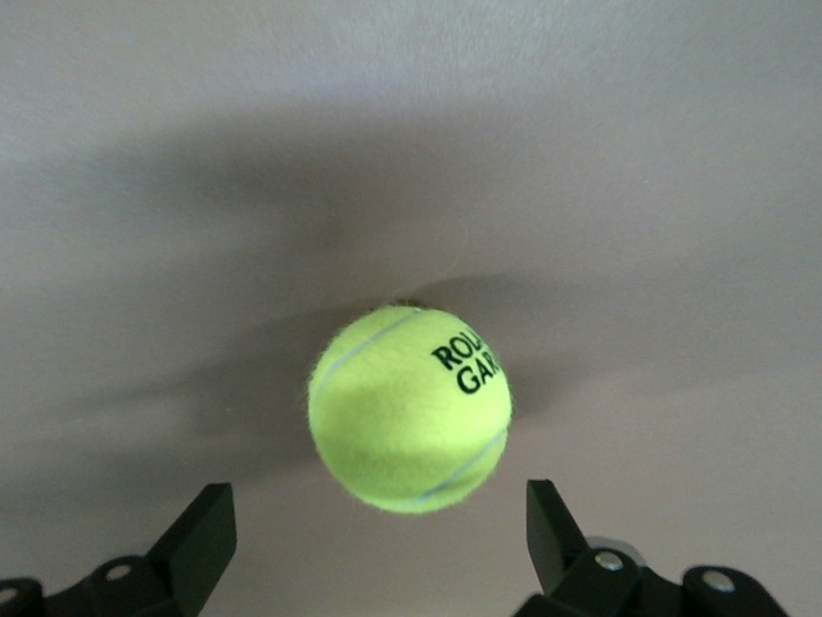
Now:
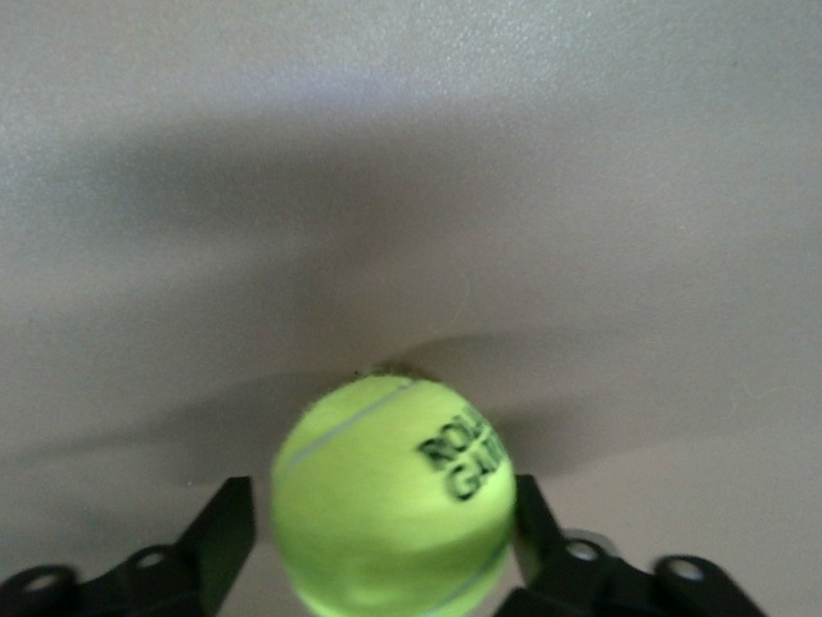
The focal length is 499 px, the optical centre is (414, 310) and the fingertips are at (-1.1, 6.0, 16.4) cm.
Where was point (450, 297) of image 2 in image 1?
[451, 245]
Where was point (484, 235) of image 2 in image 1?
[481, 196]
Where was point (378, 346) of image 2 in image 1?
[388, 289]
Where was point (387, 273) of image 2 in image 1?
[392, 229]
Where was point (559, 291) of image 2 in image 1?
[548, 242]
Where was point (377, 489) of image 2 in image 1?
[401, 383]
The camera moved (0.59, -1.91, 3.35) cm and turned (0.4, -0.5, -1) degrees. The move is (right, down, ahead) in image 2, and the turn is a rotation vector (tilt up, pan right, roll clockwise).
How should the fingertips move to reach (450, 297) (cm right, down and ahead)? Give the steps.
Match in image 1: (451, 245)
Lens distortion: small
Without the rotation = (451, 245) rotated by (-0.4, 0.5, 1) degrees = (456, 249)
Parallax in y = 249 − 297 = -48 px
Pixels from centre = 249 − 310 = -61 px
Depth = (focal length × move down − pixels from centre × move ahead) ÷ parallax = (499 × (-1.91) − (-61) × 3.35) ÷ (-48) = (-953.09 − (-204.35)) ÷ (-48) = -748.74 ÷ (-48) = 15.6 cm
Right of the camera = (x − centre x) × depth ÷ focal length = (450 − 414) × 15.6 ÷ 499 = 1.1 cm
Down from the camera = (y − centre y) × depth ÷ focal length = (297 − 310) × 15.6 ÷ 499 = -0.4 cm
From the fingertips = (right, down, depth) − fingertips = (1.1, -0.4, 15.6) − (-1.1, 6.0, 16.4) = (2.2, -6.4, -0.8) cm
If I closed now, would that point be between the fingertips? no
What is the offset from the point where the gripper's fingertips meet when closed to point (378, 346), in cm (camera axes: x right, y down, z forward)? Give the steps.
Match in image 1: (388, 289)
Lens distortion: small
Without the rotation = (388, 289) rotated by (-0.4, 0.5, 1) degrees = (393, 292)
Parallax in y = 292 − 346 = -54 px
Pixels from centre = 292 − 310 = -18 px
Depth = (focal length × move down − pixels from centre × move ahead) ÷ parallax = (499 × (-1.91) − (-18) × 3.35) ÷ (-54) = (-953.09 − (-60.3)) ÷ (-54) = -892.79 ÷ (-54) = 16.5 cm
Right of the camera = (x − centre x) × depth ÷ focal length = (378 − 414) × 16.5 ÷ 499 = -1.2 cm
Down from the camera = (y − centre y) × depth ÷ focal length = (346 − 310) × 16.5 ÷ 499 = 1.2 cm
From the fingertips = (right, down, depth) − fingertips = (-1.2, 1.2, 16.5) − (-1.1, 6.0, 16.4) = (-0.1, -4.8, 0.1) cm
If I closed now, would that point be between the fingertips? no
